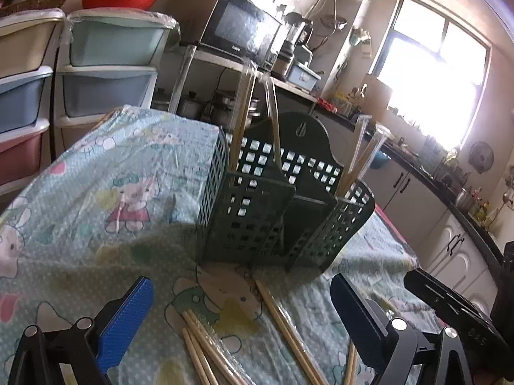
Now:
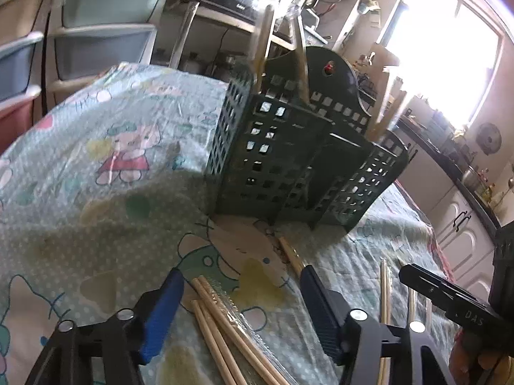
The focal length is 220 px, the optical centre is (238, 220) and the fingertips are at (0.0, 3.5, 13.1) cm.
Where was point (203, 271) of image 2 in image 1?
[192, 306]
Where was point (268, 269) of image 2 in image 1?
[244, 306]
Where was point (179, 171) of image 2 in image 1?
[174, 224]
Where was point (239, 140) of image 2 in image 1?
[219, 205]
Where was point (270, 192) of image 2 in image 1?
[247, 244]
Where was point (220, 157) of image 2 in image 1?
[206, 215]
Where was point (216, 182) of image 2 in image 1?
[203, 236]
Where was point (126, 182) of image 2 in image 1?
[130, 231]
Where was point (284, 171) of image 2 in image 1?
[257, 227]
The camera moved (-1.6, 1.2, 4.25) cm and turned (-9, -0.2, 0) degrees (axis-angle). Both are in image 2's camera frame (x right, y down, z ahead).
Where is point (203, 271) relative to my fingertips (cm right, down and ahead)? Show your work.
In image 1: (192, 306)
Lens distortion: small
With the camera's turn undone = (192, 306) rotated by (9, 0.2, 0) degrees = (195, 268)
Disparity in x = 195 − 203 = -8 px, too small to triangulate
Estimated depth ≈ 14.5 cm
Right of the camera = (x − centre x) × depth / focal length = (203 − 238) × 14.5 / 220 = -2.3 cm
Down from the camera = (y − centre y) × depth / focal length = (271 − 220) × 14.5 / 220 = 3.4 cm
Offset = (right, down, depth) − fingertips = (-2.3, 3.4, 14.5) − (0.0, 3.5, 13.1) = (-2.3, -0.1, 1.4) cm
Is that point where the fingertips would close? maybe
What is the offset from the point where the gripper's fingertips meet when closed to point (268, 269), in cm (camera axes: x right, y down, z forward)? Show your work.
In image 1: (244, 306)
Lens distortion: small
With the camera's turn undone = (244, 306) rotated by (9, 0.2, 0) degrees = (244, 268)
Disparity in x = 244 − 268 = -24 px
Pixels from centre = 244 − 238 = 6 px
Depth = (focal length × move right − pixels from centre × move ahead) / disparity = (220 × (-1.6) − 6 × 4.25) / (-24) = (-352 − 25.5) / (-24) = -377.5 / (-24) = 15.7 cm
Right of the camera ≈ 2.2 cm
Down from the camera ≈ 3.7 cm
Offset = (right, down, depth) − fingertips = (2.2, 3.7, 15.7) − (0.0, 3.5, 13.1) = (2.2, 0.2, 2.6) cm
Is that point where the fingertips would close? no
